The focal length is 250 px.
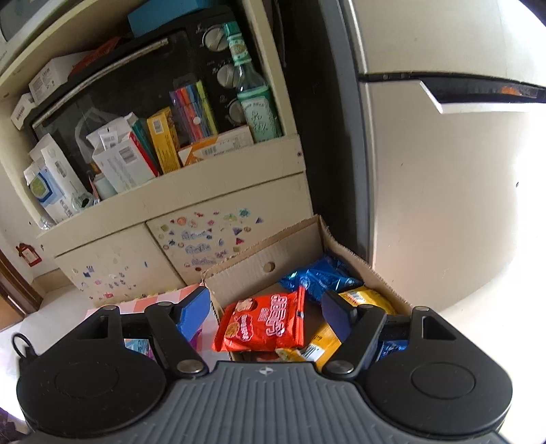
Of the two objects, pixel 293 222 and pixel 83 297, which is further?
pixel 83 297

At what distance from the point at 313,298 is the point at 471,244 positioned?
13.64 inches

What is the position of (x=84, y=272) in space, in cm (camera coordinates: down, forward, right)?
(7.9, 41.9, -37.4)

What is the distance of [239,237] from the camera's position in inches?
16.56

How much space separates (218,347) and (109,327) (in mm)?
212

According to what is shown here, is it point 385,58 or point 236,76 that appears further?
point 236,76

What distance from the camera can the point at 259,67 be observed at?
31.9 centimetres

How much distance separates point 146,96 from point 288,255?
0.34m

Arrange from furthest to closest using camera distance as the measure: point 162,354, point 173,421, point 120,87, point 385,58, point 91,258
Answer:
1. point 91,258
2. point 120,87
3. point 385,58
4. point 162,354
5. point 173,421

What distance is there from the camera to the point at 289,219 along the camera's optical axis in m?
0.41

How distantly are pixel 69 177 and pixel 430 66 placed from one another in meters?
0.57

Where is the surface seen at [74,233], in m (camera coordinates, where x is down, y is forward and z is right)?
(0.001, 0.366, -0.348)

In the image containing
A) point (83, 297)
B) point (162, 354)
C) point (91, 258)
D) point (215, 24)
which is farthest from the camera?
point (83, 297)

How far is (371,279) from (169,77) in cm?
41.5

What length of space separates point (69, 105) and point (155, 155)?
0.733ft

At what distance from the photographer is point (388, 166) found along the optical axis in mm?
265

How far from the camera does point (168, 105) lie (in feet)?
1.15

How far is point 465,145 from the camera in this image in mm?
249

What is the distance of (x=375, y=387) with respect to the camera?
47 mm

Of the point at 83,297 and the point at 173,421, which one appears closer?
the point at 173,421

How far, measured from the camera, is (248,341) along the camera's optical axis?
25.5 centimetres

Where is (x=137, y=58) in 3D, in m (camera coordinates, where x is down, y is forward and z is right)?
(-0.280, 0.297, -0.207)

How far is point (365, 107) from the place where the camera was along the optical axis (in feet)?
0.75
